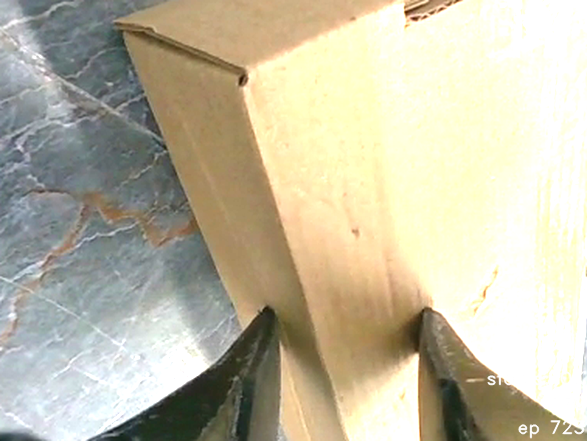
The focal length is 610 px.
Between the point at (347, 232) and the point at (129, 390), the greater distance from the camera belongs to the point at (129, 390).
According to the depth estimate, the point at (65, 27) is 4.8 inches from the camera.
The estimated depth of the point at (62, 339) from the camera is 5.7 inches.
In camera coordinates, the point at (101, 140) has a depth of 5.2 inches.
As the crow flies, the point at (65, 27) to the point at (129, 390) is 3.5 inches.
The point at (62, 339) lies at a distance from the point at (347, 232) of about 2.9 inches.
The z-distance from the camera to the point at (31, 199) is 5.1 inches.
